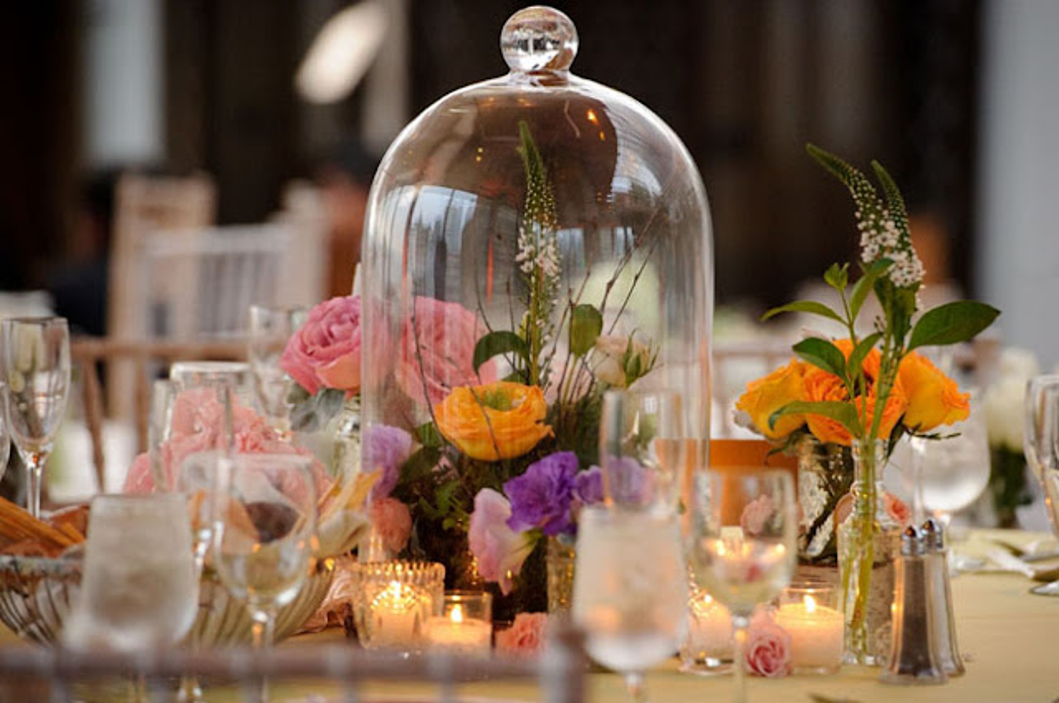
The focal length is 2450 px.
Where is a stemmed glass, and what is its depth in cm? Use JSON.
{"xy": [268, 359], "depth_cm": 217.1}
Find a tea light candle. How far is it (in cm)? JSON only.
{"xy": [813, 634], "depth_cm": 160.4}
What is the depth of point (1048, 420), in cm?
183.5
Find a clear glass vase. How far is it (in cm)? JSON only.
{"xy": [867, 559], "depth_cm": 165.6}
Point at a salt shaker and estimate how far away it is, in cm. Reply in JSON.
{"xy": [912, 619], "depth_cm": 159.9}
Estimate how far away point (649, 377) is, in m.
1.73
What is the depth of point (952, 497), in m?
2.09
